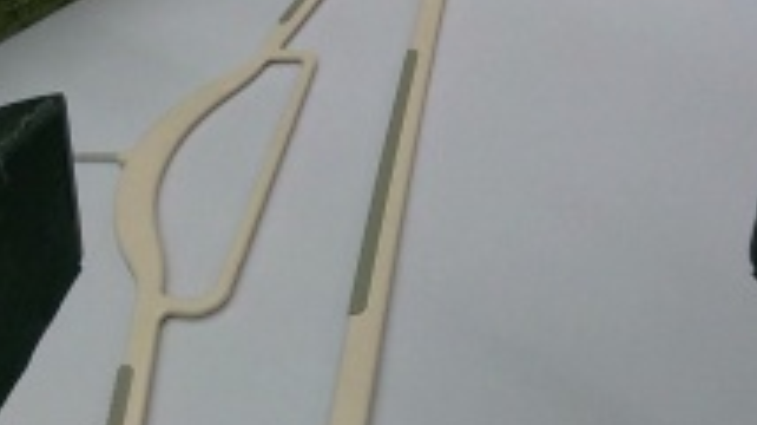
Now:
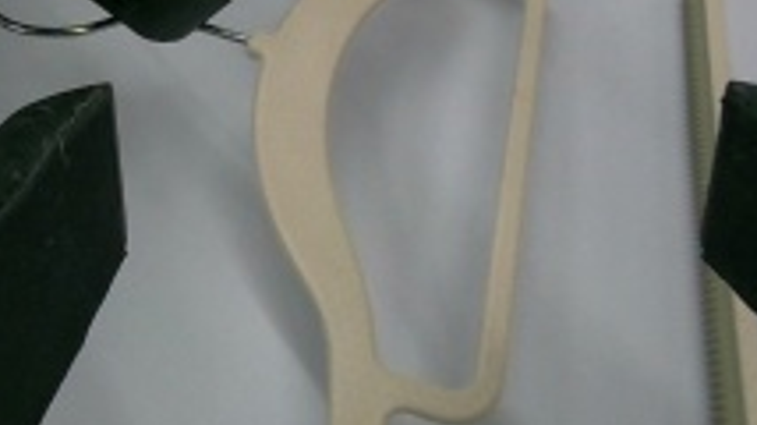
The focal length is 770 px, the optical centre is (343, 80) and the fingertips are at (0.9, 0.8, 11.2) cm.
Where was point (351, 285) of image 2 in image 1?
[155, 258]
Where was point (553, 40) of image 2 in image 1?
[308, 102]
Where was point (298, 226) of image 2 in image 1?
[130, 238]
